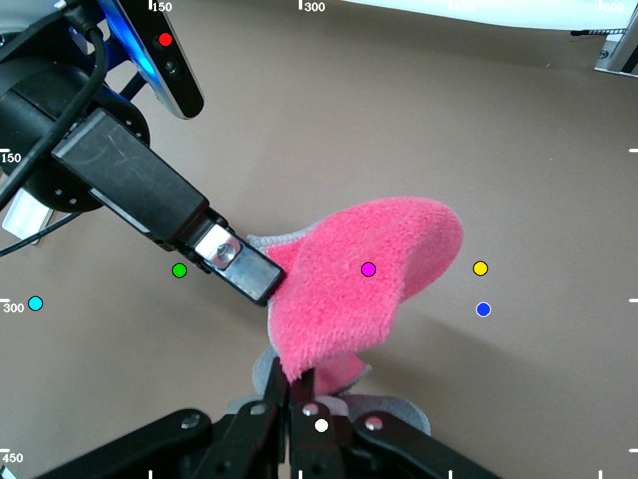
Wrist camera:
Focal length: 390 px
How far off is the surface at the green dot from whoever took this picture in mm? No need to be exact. 629
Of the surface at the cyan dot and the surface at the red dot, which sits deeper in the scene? surface at the cyan dot
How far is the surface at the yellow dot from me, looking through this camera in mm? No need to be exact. 474
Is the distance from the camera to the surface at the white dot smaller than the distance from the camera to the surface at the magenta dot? Yes.
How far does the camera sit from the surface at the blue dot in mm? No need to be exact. 462
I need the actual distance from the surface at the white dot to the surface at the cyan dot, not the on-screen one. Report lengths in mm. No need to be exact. 825
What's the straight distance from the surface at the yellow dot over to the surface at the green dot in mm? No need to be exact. 455
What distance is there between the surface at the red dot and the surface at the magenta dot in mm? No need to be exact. 156
